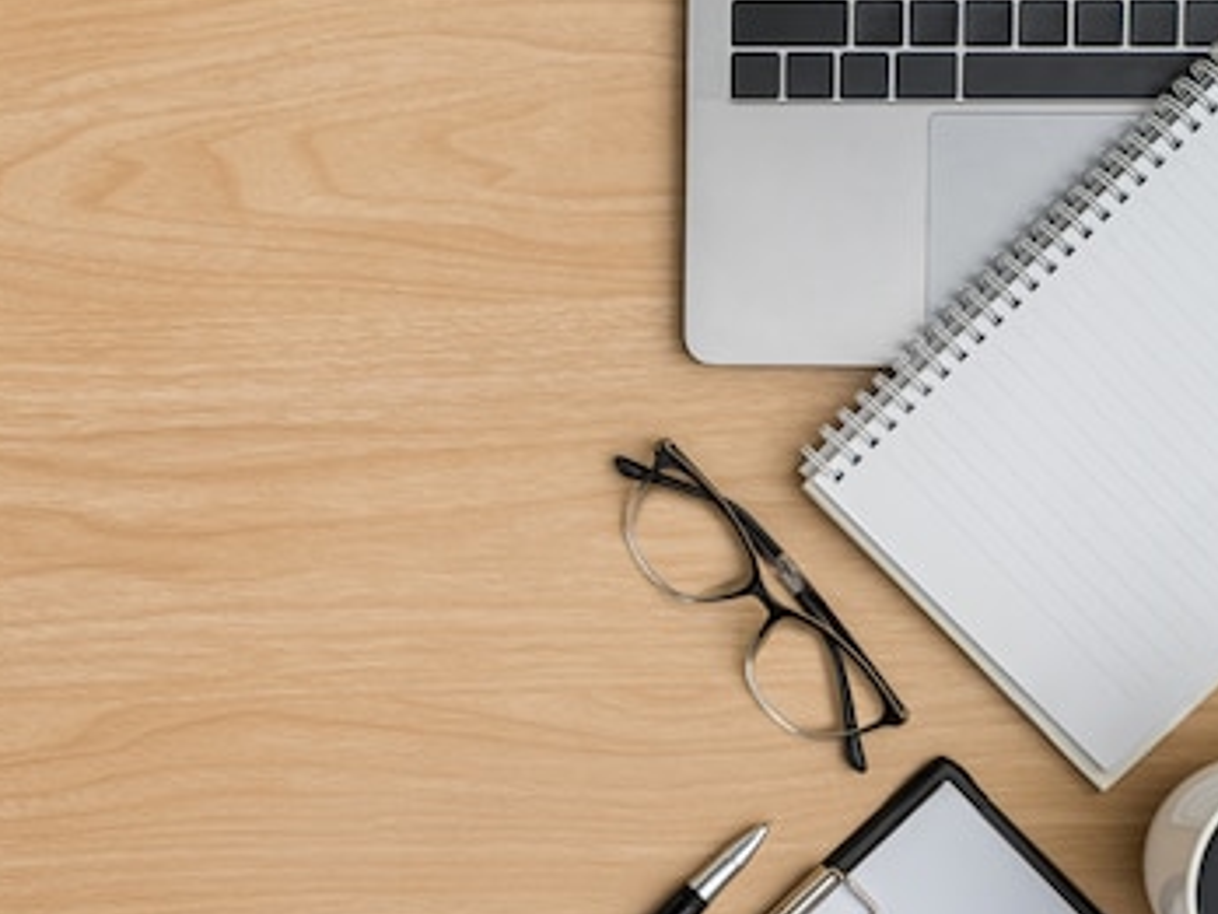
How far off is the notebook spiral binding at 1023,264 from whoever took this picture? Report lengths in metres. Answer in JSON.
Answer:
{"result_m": 0.986}
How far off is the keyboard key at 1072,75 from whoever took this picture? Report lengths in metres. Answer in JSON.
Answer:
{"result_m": 0.987}
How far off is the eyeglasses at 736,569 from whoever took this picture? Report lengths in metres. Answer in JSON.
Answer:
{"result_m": 1.005}
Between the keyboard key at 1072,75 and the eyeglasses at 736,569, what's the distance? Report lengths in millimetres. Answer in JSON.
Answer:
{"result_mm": 203}
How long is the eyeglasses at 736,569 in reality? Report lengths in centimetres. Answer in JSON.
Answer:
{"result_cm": 12.8}
